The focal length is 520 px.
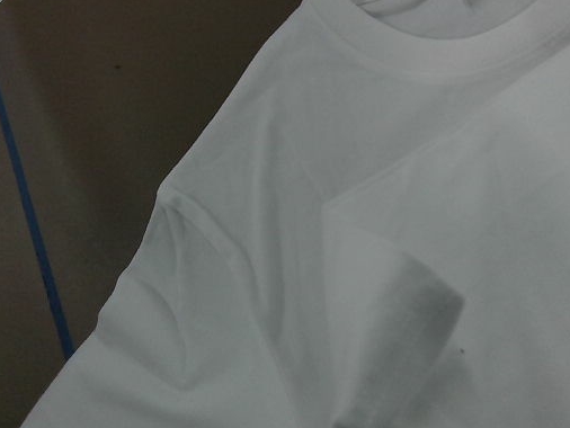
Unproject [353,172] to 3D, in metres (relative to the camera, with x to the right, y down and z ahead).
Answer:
(0.041, -0.025, 0.309)

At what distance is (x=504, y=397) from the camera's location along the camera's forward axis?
0.262 m

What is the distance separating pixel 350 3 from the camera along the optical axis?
0.318 metres

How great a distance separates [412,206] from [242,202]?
0.362 ft

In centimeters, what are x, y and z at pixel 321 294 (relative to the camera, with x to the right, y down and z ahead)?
(2.2, 4.8, 31.1)

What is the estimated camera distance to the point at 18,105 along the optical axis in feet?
1.430

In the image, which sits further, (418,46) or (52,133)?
(52,133)

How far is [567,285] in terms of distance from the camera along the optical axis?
255 mm

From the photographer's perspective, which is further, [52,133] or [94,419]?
[52,133]

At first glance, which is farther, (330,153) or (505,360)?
(330,153)

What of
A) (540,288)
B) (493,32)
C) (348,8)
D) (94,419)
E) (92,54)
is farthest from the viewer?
(92,54)

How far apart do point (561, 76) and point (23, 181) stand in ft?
1.285

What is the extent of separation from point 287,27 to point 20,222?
0.857 ft

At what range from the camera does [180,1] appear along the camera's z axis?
376mm

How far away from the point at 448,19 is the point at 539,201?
0.378 ft

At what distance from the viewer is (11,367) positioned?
0.409 meters

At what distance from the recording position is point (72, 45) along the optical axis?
417 mm

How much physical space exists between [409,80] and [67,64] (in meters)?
0.276

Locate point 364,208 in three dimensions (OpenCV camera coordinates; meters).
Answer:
(0.047, -0.003, 0.304)

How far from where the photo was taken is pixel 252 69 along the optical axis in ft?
1.130

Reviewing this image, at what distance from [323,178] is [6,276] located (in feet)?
0.901

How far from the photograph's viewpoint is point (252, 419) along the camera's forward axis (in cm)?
32.2

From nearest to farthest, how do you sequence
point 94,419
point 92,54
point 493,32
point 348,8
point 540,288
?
point 540,288 < point 493,32 < point 348,8 < point 94,419 < point 92,54
